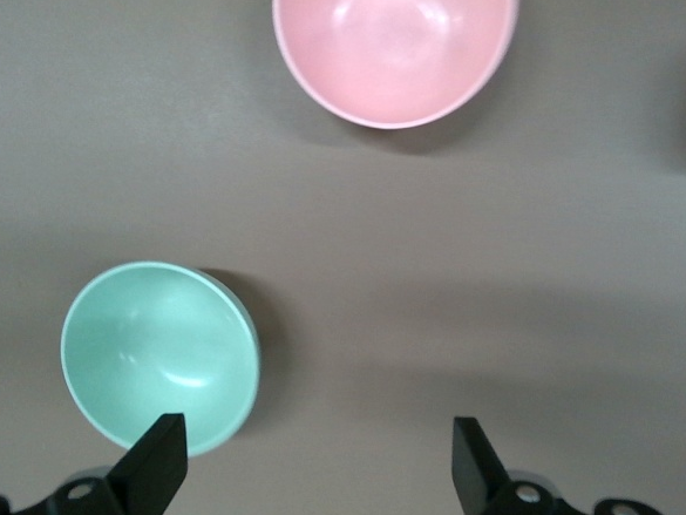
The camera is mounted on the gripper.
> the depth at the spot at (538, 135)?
305 millimeters
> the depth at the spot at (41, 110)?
339 millimeters
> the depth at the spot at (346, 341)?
340 millimeters
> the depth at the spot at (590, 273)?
314 millimeters
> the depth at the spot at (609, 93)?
296 millimeters
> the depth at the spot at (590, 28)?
292 millimeters
